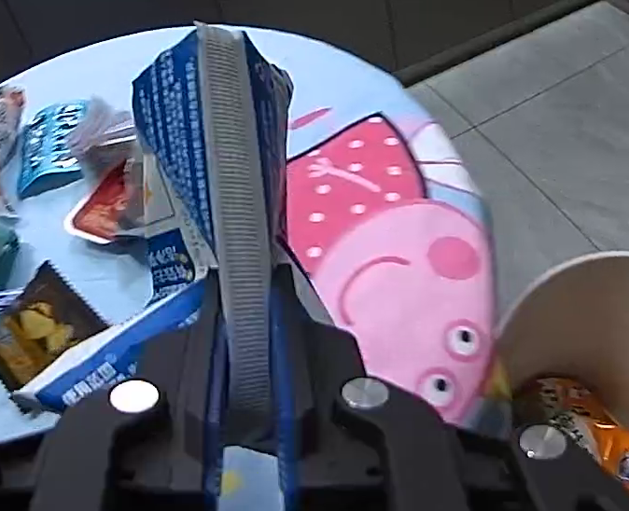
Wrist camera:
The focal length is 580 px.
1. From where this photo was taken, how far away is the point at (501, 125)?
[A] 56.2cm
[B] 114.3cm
B
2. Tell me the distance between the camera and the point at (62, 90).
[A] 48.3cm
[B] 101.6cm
A
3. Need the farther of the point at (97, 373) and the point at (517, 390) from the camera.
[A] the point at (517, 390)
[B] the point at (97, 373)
A
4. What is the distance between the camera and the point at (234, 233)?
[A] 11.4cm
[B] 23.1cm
A
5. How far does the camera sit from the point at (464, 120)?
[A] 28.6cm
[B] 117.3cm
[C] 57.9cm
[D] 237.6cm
B
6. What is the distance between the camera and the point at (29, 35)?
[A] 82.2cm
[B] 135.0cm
A
